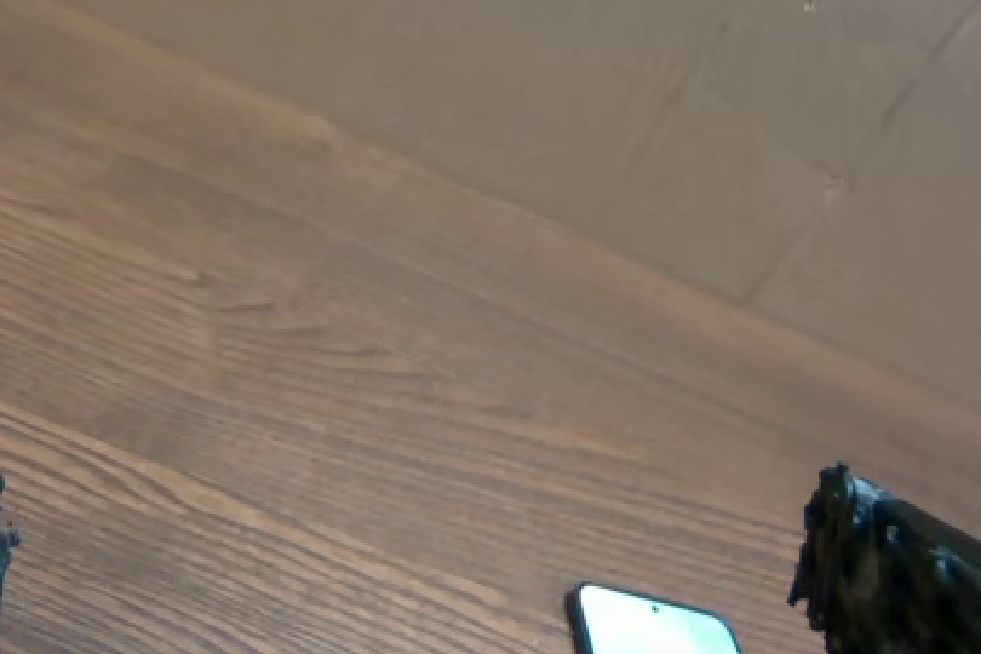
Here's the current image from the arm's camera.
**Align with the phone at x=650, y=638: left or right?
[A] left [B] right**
B

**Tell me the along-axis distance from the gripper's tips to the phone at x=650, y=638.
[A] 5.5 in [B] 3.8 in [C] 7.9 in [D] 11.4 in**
A

